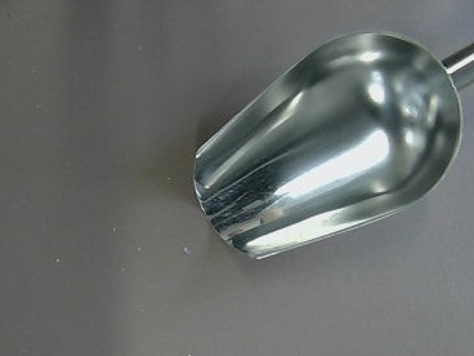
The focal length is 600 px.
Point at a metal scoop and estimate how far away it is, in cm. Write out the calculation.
Location: (336, 138)
Opposite edges: (369, 34), (452, 158)
Span in pixels = √((452 − 369)² + (158 − 34)²) = 149 px
Real span ≈ 8.0 cm
Depth = focal length × real span / span in pixels = 600 × 8.0 / 149 = 32.2 cm
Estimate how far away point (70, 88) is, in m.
0.346
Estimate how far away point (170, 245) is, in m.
0.351
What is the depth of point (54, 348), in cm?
35.1
